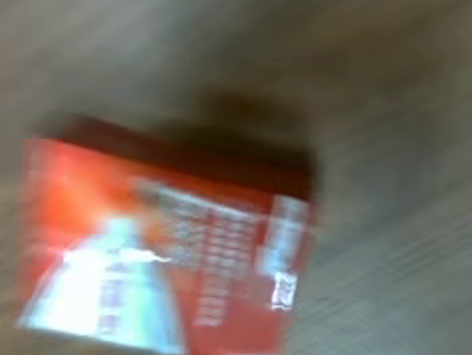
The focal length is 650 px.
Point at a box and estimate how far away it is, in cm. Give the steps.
Pixel: (169, 225)
Opposite edges: (24, 216), (300, 272)
Size in the image = sqrt((300 - 24)^2 + (272 - 216)^2) = 282 px
Physical size: about 8.7 cm
Distance = focal length * physical size / size in the image = 650 * 8.7 / 282 = 20.1 cm
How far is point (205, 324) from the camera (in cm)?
21.7
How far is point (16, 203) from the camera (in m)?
0.226
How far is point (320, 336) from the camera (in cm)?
25.6
